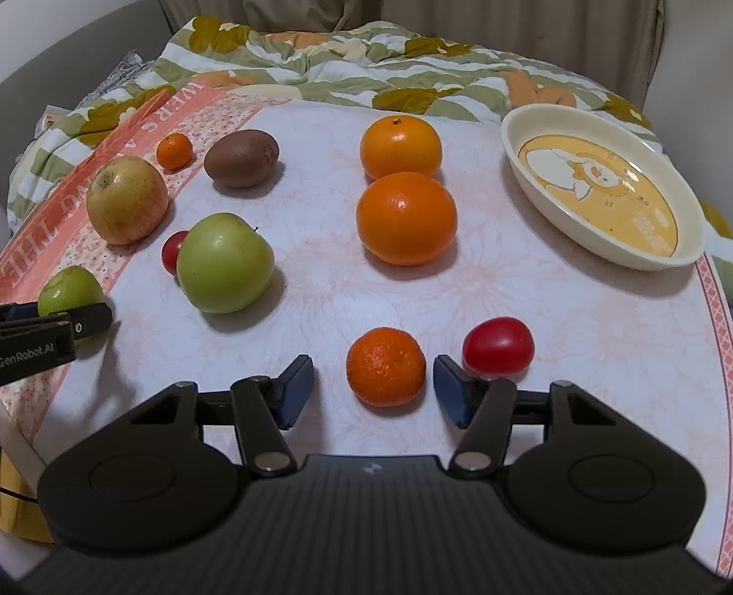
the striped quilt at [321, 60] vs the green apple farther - The striped quilt
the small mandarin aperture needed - 0.035 meters
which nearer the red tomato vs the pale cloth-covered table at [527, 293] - The red tomato
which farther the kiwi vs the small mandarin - The kiwi
